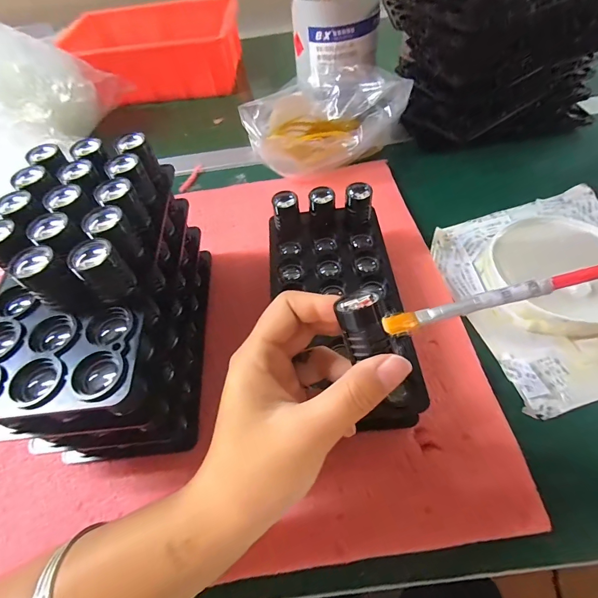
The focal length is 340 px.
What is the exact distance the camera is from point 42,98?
42.7 centimetres

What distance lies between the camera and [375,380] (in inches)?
5.83

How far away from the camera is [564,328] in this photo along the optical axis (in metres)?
0.28

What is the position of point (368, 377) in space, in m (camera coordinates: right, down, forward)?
(0.030, 0.034, 0.148)

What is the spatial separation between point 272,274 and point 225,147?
291 mm

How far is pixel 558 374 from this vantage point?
269 millimetres

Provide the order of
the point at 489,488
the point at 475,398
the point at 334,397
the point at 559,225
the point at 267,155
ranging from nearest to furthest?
the point at 334,397 < the point at 489,488 < the point at 475,398 < the point at 559,225 < the point at 267,155

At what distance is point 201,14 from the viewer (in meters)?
0.66

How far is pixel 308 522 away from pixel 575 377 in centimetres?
22.7

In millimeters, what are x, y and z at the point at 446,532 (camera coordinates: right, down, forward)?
(88, 141, 208)

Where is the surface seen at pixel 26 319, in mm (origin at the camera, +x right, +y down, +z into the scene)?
(-158, 12, 197)

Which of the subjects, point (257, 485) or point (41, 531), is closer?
point (257, 485)

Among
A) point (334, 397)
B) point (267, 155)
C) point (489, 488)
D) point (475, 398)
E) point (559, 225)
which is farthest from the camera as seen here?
point (267, 155)

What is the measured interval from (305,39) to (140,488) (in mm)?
493

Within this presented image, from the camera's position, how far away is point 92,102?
1.596 feet

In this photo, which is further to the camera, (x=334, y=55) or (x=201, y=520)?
(x=334, y=55)

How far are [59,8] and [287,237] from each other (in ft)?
7.13

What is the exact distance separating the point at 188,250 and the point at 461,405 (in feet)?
0.83

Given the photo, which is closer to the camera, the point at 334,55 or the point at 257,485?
the point at 257,485

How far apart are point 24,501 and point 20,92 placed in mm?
454

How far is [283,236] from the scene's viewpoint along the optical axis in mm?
311

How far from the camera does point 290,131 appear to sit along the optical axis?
41.7cm

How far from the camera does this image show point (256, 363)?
164mm
